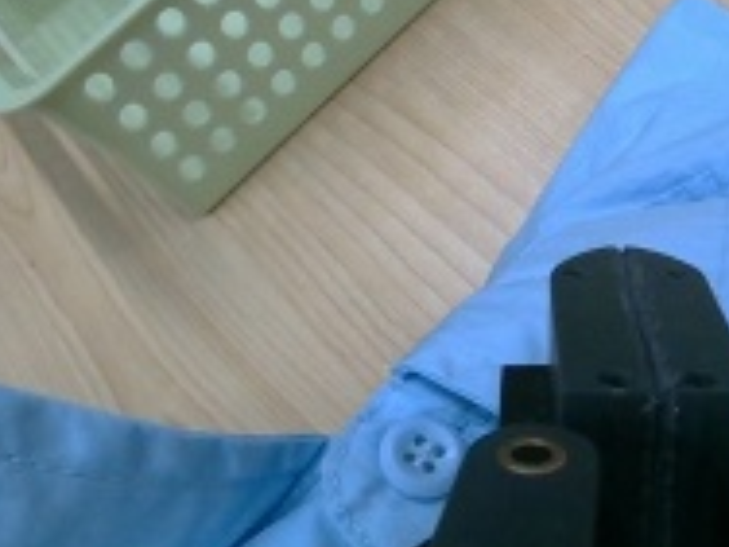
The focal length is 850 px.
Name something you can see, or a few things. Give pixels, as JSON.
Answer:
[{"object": "white button", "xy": [416, 451]}]

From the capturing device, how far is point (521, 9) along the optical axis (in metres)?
0.312

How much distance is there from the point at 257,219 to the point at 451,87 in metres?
0.086

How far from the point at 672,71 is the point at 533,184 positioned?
5.9cm

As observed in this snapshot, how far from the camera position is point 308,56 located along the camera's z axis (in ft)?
1.045

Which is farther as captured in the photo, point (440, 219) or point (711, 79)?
point (440, 219)

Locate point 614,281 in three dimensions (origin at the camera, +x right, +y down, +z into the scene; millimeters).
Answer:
(32, 1, 103)

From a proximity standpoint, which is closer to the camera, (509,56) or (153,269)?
(509,56)

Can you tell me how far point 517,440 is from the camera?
2.80 inches

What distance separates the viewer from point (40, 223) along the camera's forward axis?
387 millimetres

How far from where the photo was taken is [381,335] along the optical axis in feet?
0.897

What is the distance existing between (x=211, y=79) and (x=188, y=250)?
0.222 feet

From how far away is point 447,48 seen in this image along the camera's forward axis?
0.321 m

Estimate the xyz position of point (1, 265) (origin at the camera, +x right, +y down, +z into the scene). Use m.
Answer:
(-0.145, -0.003, 0.385)

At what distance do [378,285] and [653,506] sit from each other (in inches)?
8.26

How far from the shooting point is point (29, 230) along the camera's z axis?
1.271 ft

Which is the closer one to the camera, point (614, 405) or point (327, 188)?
point (614, 405)

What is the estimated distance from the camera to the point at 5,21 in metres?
0.438
